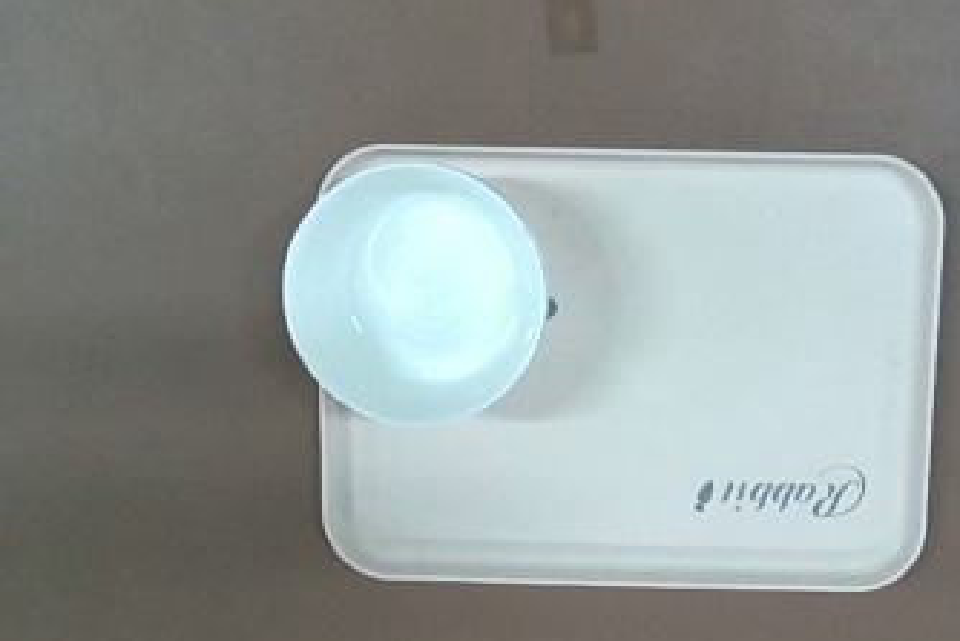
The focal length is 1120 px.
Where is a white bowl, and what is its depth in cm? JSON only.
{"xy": [412, 297], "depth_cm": 54.2}
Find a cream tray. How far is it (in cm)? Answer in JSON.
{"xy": [855, 375], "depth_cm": 55.9}
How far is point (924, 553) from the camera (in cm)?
57.3
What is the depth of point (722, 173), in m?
0.548
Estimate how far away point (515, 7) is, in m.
0.541
